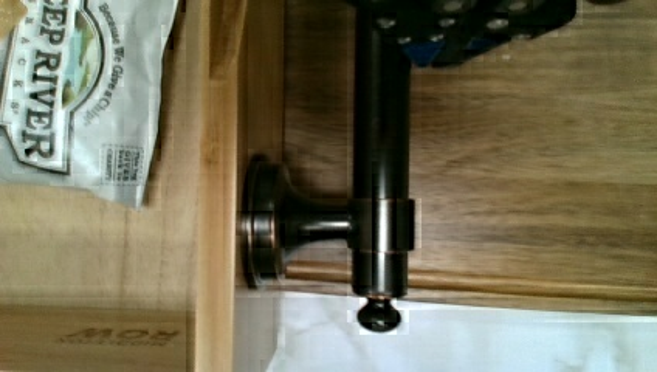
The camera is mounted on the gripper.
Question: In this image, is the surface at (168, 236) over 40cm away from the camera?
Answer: no

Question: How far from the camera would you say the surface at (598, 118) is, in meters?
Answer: roughly 0.240m

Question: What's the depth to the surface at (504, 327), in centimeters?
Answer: roughly 25.5cm

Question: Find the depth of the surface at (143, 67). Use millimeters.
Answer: roughly 209mm

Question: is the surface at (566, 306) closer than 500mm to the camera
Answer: yes

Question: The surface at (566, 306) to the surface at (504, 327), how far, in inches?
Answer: roughly 1.3in

